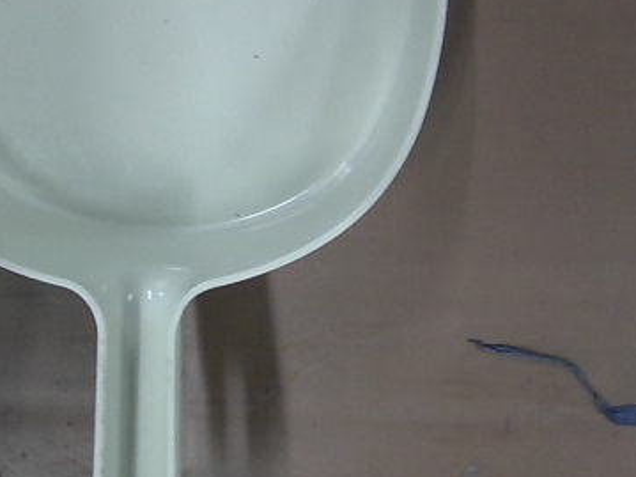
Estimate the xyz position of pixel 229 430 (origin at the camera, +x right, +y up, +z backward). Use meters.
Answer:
(-0.040, -0.085, -0.366)

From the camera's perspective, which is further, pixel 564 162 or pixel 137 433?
pixel 564 162

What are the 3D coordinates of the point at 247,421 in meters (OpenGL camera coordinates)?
(-0.032, -0.081, -0.366)

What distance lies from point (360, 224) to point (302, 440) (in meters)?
0.100

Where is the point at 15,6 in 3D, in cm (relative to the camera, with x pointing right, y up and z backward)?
(-12.7, 9.7, -33.6)

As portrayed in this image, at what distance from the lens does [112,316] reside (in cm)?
28.9

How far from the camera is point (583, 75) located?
35.5 centimetres

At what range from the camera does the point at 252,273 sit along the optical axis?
0.291 metres

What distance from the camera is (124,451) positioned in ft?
0.947

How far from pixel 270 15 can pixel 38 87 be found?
0.337 feet

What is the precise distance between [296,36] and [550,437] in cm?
20.7

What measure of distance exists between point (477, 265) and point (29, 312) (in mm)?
197

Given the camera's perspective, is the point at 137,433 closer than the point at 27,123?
Yes

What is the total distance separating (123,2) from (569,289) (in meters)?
0.227

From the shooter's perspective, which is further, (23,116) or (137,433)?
(23,116)

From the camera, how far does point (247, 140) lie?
1.144 feet

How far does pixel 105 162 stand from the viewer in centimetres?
34.7

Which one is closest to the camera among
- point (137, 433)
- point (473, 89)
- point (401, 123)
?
point (137, 433)

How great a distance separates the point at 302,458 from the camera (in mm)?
370

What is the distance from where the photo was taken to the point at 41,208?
347 mm

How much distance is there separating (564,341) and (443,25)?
0.478 feet

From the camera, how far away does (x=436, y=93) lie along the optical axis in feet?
1.159

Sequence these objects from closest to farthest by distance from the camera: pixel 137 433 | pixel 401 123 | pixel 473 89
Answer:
pixel 137 433 → pixel 401 123 → pixel 473 89
